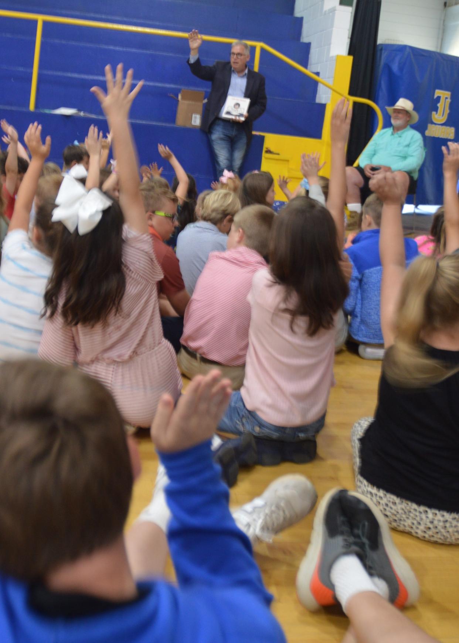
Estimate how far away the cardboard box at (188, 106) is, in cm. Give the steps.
Edge pixels: (192, 89), (188, 127)
Real span ≈ 38.8 cm
Span in pixels = √((192 - 188)² + (127 - 89)²) = 38 px
Focal length ≈ 630 px
Depth = focal length · real span / span in pixels = 630 · 38.8 / 38 = 643.3 cm
